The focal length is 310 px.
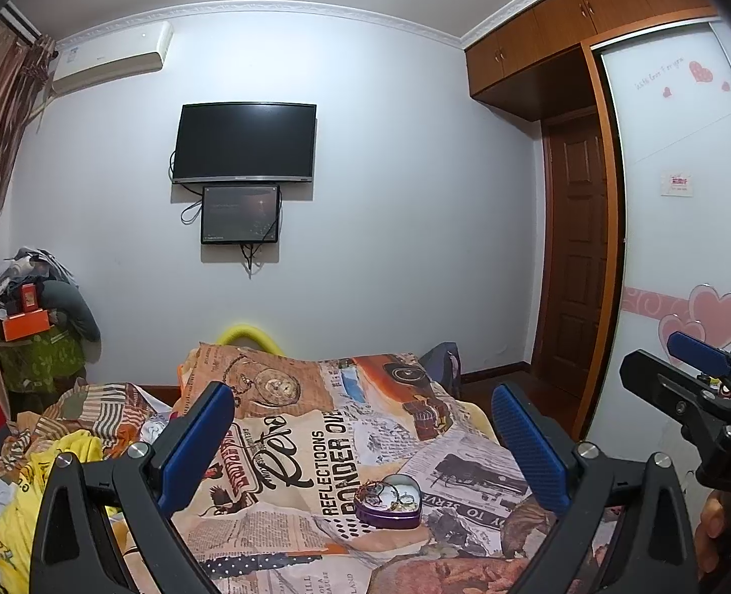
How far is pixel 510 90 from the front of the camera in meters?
1.514

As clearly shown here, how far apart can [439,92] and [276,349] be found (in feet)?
6.175

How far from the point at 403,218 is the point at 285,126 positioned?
0.833 meters

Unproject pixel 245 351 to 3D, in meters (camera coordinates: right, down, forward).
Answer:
(-0.371, 0.169, 0.897)

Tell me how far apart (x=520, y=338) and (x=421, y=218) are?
1.285 m

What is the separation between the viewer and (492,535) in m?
0.297

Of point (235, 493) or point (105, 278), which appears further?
point (105, 278)

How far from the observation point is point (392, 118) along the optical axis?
5.278 ft

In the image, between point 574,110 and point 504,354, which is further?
point 504,354

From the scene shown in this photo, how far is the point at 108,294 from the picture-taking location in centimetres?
124.8

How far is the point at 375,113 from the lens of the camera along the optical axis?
5.147 ft

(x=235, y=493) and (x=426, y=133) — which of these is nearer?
(x=235, y=493)

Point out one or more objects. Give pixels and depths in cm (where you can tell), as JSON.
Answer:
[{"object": "wardrobe", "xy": [684, 224]}, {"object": "TV", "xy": [245, 142], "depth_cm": 131.8}, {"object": "printed bedspread", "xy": [312, 480], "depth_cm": 44.4}, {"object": "purple heart-shaped tin", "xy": [388, 505], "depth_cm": 37.0}]

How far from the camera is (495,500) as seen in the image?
0.365 metres

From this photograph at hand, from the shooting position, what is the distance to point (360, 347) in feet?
5.842

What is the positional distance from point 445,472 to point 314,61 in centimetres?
195.8

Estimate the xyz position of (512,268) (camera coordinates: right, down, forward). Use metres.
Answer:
(1.072, -0.206, 2.078)

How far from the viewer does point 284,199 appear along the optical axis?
4.938 feet
